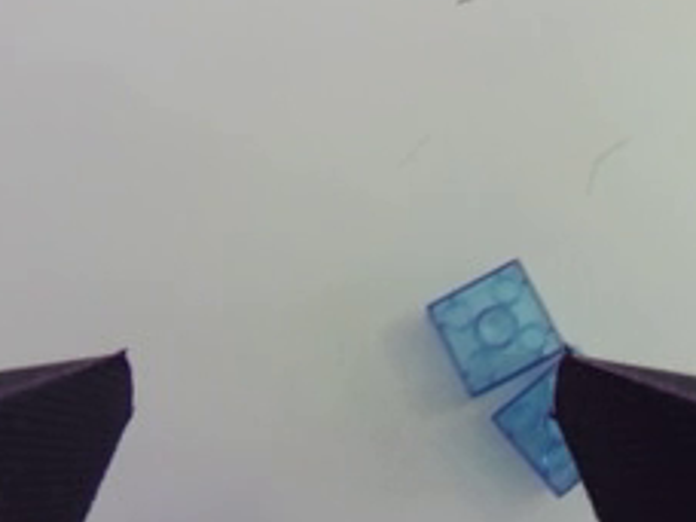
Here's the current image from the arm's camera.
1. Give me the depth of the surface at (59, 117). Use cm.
27.1 cm.
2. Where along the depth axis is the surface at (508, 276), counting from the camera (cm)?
19.7 cm.
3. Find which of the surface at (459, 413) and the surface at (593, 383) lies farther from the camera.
The surface at (459, 413).
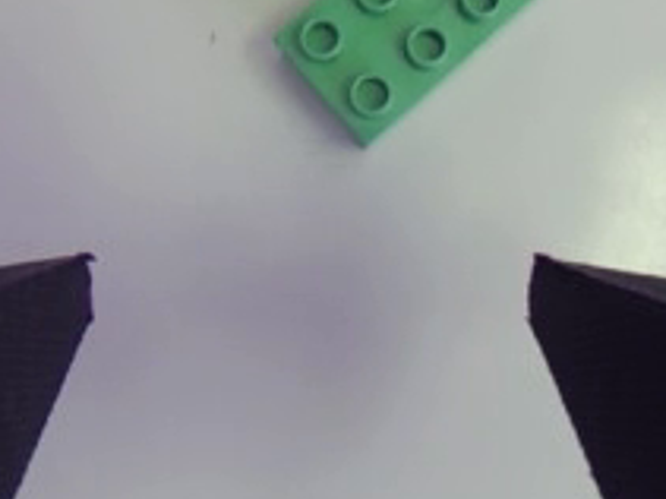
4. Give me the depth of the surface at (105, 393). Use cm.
17.9 cm.
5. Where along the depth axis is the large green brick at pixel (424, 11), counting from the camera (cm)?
14.7 cm.
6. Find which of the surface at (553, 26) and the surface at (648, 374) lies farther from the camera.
The surface at (553, 26).
